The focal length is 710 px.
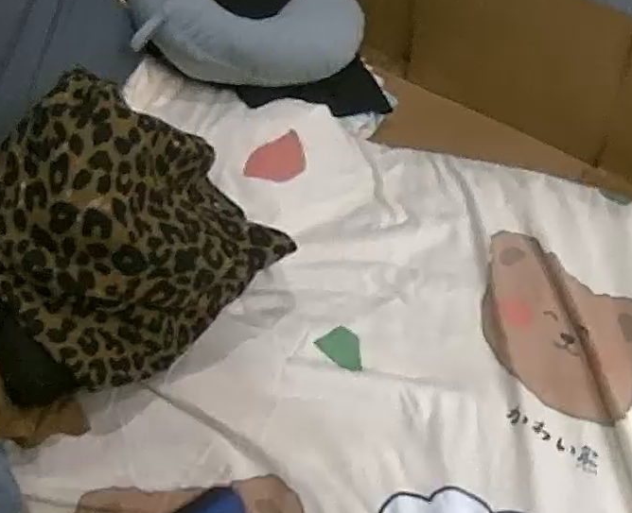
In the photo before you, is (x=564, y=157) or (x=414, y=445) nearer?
(x=414, y=445)

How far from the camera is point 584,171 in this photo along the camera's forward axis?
2.568 feet

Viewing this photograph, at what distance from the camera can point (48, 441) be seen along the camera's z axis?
583mm

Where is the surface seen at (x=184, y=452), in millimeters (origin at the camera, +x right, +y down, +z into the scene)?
(-117, 162, 572)

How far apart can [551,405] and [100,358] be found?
1.258 feet

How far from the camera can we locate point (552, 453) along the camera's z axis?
54.1cm

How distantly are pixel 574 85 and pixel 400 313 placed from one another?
0.34 meters

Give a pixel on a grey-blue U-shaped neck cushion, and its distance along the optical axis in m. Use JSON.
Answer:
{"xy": [247, 12], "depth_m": 0.777}

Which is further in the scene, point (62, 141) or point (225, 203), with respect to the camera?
point (225, 203)

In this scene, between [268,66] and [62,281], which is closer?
[62,281]

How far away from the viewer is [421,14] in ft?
2.64

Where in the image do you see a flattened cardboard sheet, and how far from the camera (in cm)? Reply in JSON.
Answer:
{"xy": [625, 107], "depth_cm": 71.9}

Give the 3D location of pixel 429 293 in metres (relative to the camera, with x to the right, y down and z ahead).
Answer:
(0.108, 0.035, 0.664)

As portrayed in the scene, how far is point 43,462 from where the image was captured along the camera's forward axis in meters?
0.57

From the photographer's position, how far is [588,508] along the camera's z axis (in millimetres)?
513

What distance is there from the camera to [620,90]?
0.71 metres

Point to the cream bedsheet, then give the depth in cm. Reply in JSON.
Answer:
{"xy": [436, 248], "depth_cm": 69.6}

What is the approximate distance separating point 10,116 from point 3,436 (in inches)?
12.53

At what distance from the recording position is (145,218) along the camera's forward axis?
514mm

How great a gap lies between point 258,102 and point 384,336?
12.61 inches

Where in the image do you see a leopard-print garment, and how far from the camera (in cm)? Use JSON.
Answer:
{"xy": [115, 229], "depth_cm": 49.4}
